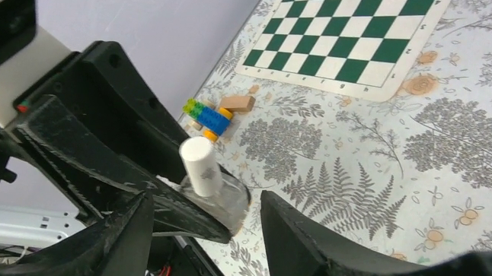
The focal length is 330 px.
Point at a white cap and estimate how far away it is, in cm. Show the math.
Pixel: (196, 150)
Endpoints: (187, 172), (215, 161)
Span in the image = sqrt((215 - 187)^2 + (172 - 161)^2) = 30 px
Physical span: about 1.5 cm
Depth = focal length * physical span / span in the image = 330 * 1.5 / 30 = 16.5 cm
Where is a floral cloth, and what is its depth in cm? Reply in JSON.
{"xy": [410, 162], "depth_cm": 36.3}
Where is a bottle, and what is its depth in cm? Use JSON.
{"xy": [215, 189], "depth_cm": 17.0}
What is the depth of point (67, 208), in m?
0.78
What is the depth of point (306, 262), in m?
0.08
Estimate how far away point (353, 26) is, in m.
0.50
